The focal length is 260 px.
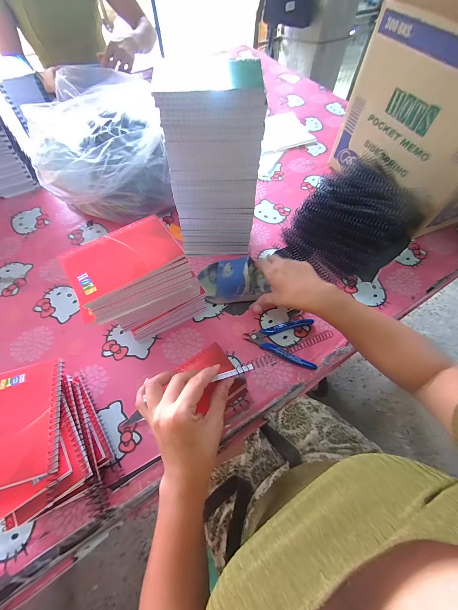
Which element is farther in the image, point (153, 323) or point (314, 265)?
point (314, 265)

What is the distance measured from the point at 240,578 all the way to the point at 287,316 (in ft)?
1.117

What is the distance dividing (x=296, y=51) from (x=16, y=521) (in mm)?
2460

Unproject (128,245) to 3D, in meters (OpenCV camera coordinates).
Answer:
(-0.126, -0.074, 0.326)

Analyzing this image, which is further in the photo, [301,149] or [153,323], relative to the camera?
[301,149]

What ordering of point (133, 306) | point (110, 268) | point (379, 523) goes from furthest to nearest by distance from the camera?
point (133, 306), point (110, 268), point (379, 523)

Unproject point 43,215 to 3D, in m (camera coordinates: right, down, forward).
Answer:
(-0.425, -0.205, 0.598)

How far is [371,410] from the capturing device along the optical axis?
1170mm

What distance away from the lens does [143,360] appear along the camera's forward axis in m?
0.430

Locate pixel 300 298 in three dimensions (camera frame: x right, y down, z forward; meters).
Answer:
(0.103, -0.010, 0.373)

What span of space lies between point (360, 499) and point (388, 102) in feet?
2.123

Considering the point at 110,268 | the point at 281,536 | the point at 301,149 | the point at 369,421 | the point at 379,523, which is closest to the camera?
the point at 379,523

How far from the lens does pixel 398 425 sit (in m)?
1.122

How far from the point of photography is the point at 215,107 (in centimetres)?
31.7

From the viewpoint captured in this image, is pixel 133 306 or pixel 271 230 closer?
pixel 133 306

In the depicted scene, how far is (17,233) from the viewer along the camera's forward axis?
0.572 meters

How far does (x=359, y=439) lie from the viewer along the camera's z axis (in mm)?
487

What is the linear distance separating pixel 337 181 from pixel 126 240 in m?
0.435

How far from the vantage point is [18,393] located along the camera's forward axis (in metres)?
0.321

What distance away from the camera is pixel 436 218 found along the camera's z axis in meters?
0.522

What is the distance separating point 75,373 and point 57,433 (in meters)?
0.134

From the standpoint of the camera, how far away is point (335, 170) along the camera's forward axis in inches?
26.30

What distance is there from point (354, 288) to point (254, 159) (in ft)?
0.985
